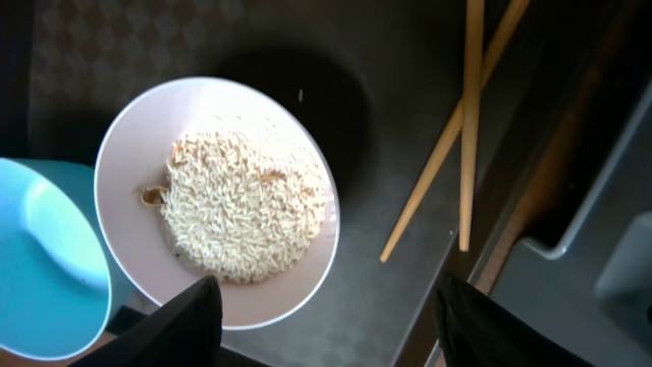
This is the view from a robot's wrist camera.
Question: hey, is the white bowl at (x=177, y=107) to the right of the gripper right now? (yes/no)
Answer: No.

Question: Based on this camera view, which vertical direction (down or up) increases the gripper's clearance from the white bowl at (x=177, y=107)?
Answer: Down.

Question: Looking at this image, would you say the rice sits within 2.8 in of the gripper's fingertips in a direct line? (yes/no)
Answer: No.

